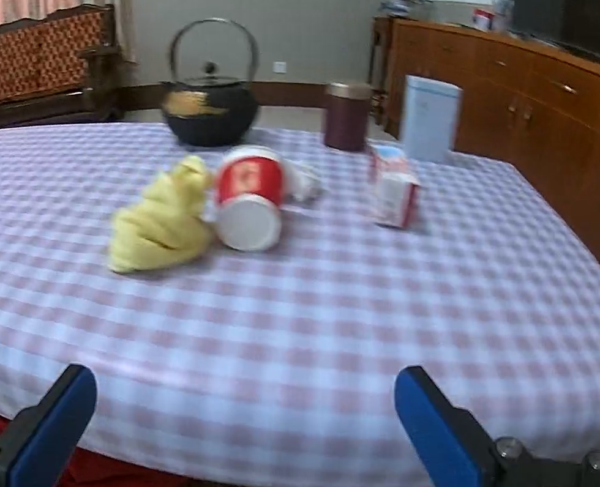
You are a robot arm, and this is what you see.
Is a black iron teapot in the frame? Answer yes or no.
yes

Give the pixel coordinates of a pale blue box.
[430, 119]

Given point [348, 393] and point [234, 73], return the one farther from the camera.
Point [234, 73] is deeper.

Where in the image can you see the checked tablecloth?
[253, 312]

